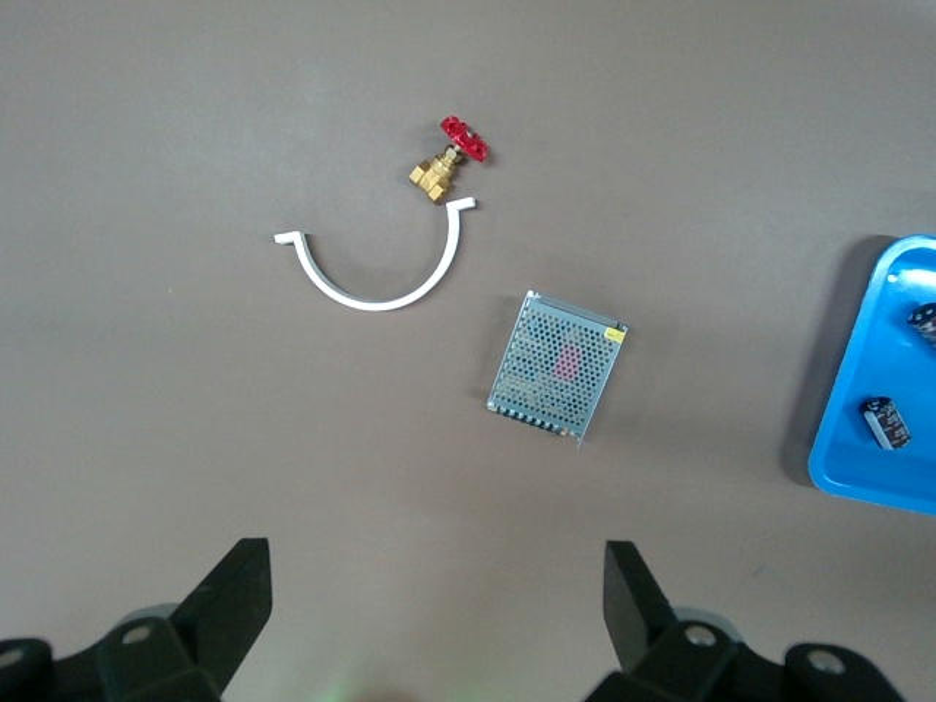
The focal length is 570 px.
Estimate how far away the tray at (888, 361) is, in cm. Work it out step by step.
Real size ≈ 23.3 cm
Edges: (872, 274), (872, 502)
Size in the image = 502 − 274 = 228 px
Distance from the camera = focal length × real size ÷ size in the image = 570 × 23.3 ÷ 228 = 58.2 cm
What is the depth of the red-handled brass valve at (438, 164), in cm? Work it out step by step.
Real size ≈ 7.0 cm
Edges: (418, 185), (472, 131)
Size in the image = √((472 − 418)² + (185 − 131)²) = 76 px
Distance from the camera = focal length × real size ÷ size in the image = 570 × 7.0 ÷ 76 = 52.5 cm
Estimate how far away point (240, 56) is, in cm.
54.0
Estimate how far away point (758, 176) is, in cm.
54.1
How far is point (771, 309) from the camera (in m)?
0.57
